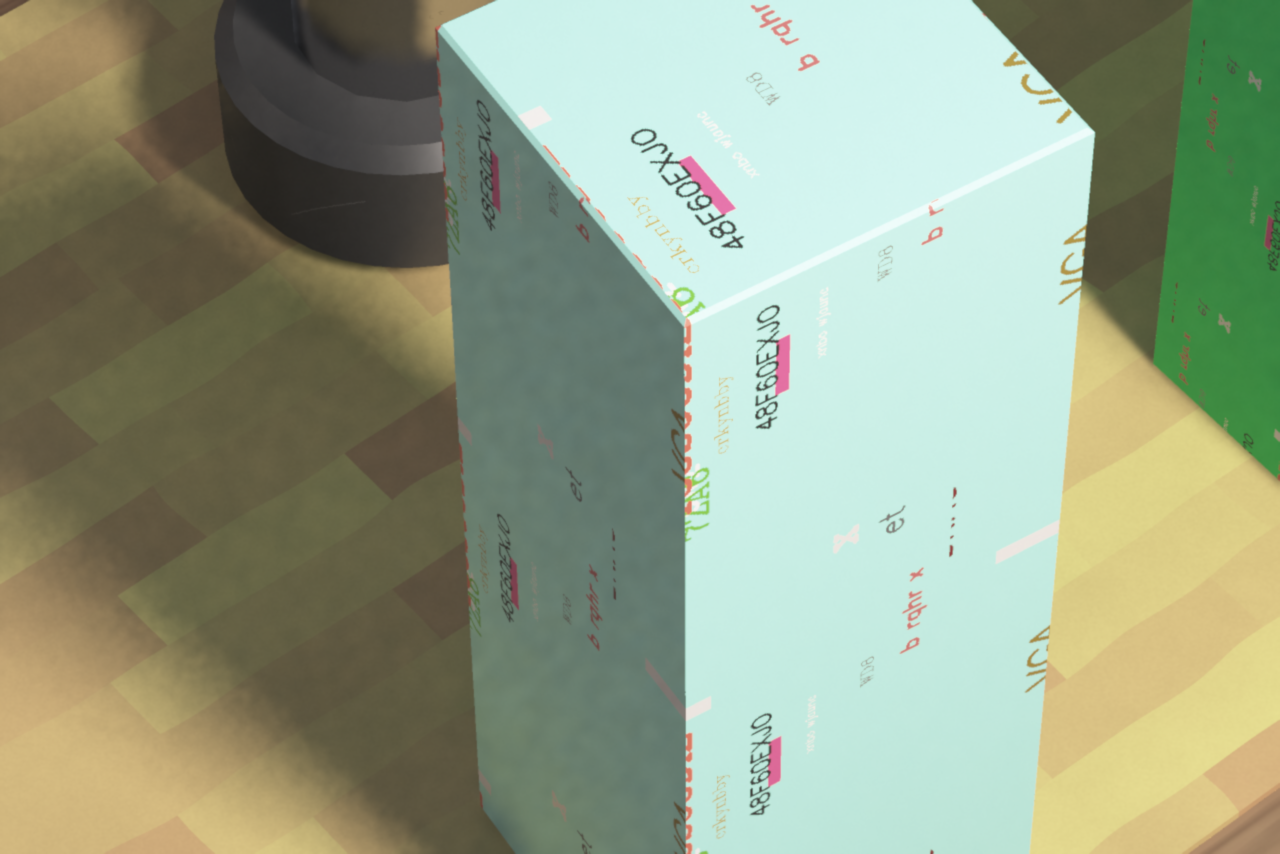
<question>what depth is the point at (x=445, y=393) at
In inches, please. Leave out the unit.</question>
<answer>37.6</answer>
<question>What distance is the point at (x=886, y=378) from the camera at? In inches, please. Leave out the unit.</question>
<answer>28.9</answer>
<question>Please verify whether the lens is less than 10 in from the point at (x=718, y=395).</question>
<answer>No.</answer>
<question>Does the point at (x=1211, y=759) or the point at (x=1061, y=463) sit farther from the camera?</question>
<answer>point at (x=1211, y=759)</answer>
